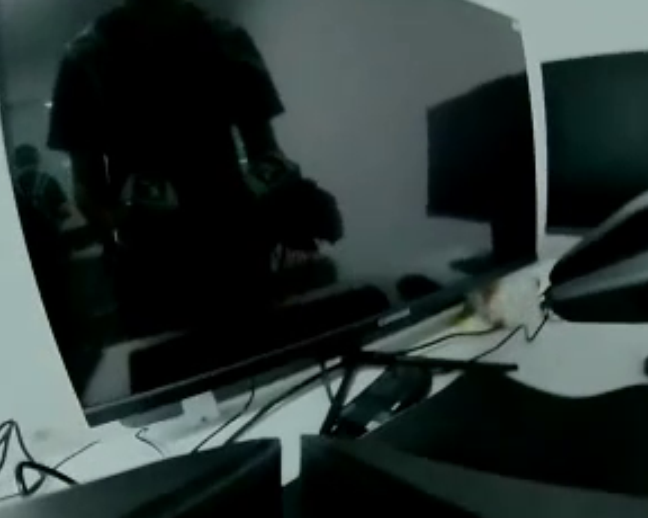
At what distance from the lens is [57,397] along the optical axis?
352mm

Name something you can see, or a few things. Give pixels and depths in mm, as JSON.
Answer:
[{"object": "mat", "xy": [554, 433], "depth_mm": 286}]

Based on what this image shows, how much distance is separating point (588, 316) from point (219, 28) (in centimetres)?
31.8

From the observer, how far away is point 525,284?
1.598ft

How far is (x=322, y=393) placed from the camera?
1.316 feet

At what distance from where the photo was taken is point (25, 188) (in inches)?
6.86

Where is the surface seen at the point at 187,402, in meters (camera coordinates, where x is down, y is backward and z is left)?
(0.164, -0.348, 0.154)

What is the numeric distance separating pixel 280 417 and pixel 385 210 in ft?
0.840

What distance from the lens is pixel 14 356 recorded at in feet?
1.057

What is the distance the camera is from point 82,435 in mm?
326

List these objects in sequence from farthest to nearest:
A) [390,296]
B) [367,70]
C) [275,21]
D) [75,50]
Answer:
[390,296] → [367,70] → [275,21] → [75,50]

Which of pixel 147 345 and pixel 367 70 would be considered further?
pixel 367 70

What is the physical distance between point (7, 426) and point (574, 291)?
23.64 inches

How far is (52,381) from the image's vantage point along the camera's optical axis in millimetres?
350

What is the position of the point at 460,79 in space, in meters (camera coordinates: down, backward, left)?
(-0.207, -0.361, -0.160)

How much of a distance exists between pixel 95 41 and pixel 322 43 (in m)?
0.181

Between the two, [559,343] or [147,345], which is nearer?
[147,345]

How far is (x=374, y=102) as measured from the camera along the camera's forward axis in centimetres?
30.4
